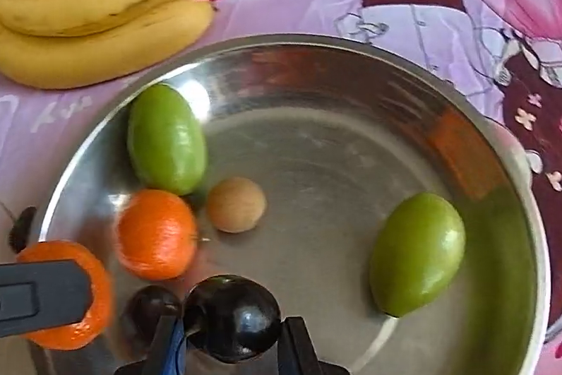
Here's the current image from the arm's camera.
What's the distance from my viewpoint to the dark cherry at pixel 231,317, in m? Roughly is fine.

0.11

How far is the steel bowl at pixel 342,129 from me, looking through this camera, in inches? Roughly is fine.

9

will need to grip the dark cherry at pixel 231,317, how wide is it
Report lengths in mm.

27

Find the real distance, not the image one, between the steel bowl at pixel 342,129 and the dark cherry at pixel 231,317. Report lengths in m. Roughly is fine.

0.15

